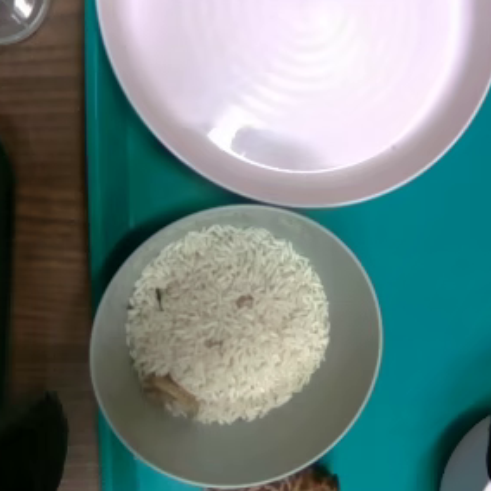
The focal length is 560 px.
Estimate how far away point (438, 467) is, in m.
0.32
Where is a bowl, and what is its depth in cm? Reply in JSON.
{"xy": [241, 453], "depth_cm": 25.5}
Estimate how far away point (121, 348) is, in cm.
24.7
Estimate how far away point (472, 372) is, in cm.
31.2
